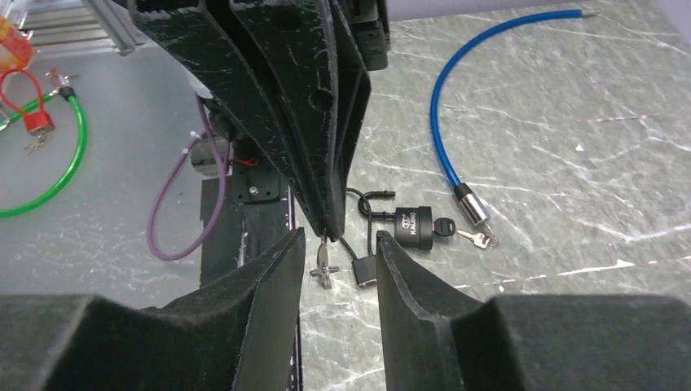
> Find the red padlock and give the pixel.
(34, 122)
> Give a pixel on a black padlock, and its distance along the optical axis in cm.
(414, 228), 45.4 centimeters
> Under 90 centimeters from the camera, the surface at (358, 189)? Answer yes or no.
Yes.
